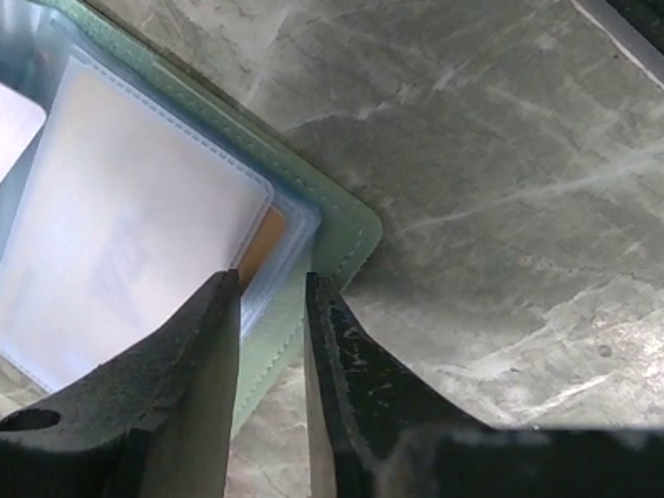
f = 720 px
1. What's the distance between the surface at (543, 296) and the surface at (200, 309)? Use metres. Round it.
About 0.06 metres, straight-line.
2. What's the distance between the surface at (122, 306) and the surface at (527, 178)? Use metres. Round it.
About 0.10 metres, straight-line.
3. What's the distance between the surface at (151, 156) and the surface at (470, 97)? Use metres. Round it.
About 0.07 metres, straight-line.
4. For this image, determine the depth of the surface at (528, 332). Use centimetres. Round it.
Around 14 centimetres.
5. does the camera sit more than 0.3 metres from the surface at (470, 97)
Nope.
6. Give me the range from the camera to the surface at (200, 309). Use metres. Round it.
0.12 metres, roughly.
